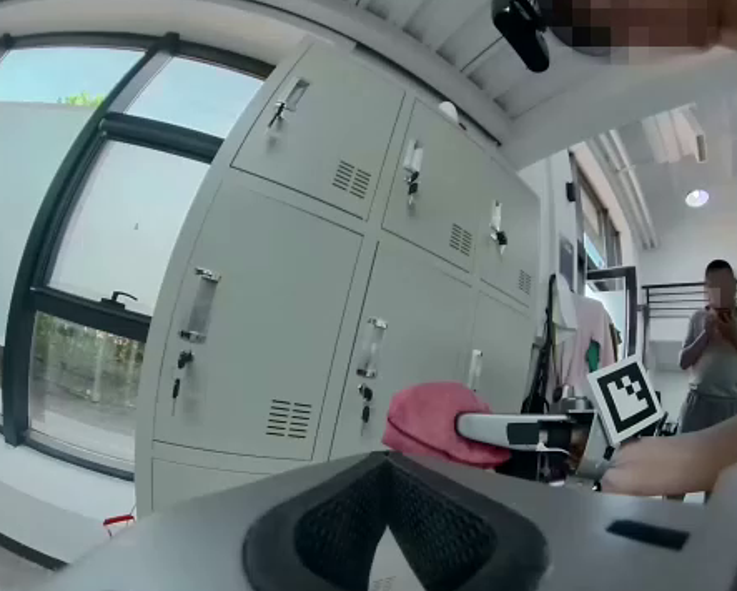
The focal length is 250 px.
(1) Depth comparison between the lockers seen at x=260, y=327 and the cloth seen at x=435, y=420: which is farther?
A. the cloth B. the lockers
Solution: B. the lockers
(2) Say the depth of the surface at x=468, y=546.
A. 100 mm B. 48 mm C. 23 mm D. 11 mm
Solution: B. 48 mm
(3) How far does the camera sit from the surface at x=180, y=155?
A. 924 mm B. 449 mm C. 218 mm
Solution: A. 924 mm
(4) which one closer to camera, the surface at x=450, y=338 or the surface at x=463, y=160?
A. the surface at x=450, y=338 B. the surface at x=463, y=160
Solution: A. the surface at x=450, y=338
(5) Let me know the depth of the surface at x=611, y=382.
A. 160 mm B. 105 mm
Solution: A. 160 mm
(6) Need to know the nearer one: the surface at x=494, y=272 or the surface at x=460, y=456.
A. the surface at x=494, y=272 B. the surface at x=460, y=456
Solution: B. the surface at x=460, y=456
